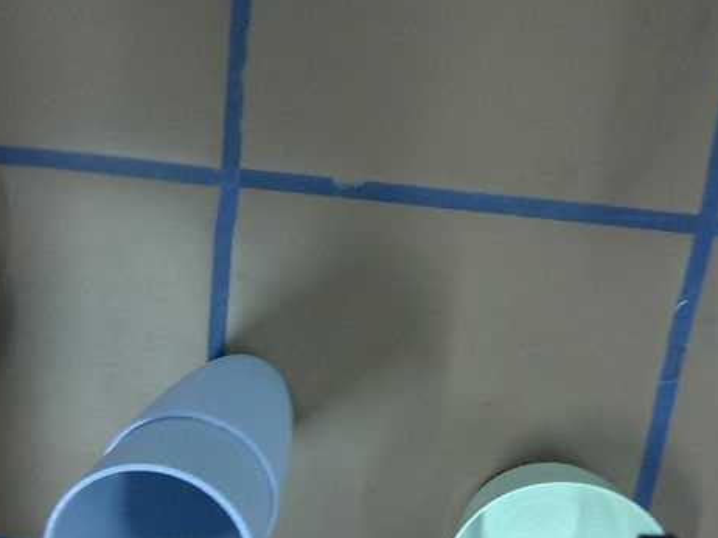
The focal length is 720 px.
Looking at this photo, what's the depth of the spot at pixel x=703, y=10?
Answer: 13.6 inches
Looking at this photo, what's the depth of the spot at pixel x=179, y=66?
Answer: 14.6 inches
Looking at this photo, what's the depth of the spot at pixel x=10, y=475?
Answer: 16.9 inches
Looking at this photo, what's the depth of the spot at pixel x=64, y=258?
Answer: 15.7 inches
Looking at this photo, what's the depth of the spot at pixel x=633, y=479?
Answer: 15.6 inches
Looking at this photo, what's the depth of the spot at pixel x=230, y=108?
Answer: 14.7 inches
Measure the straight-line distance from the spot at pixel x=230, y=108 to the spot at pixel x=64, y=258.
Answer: 4.9 inches
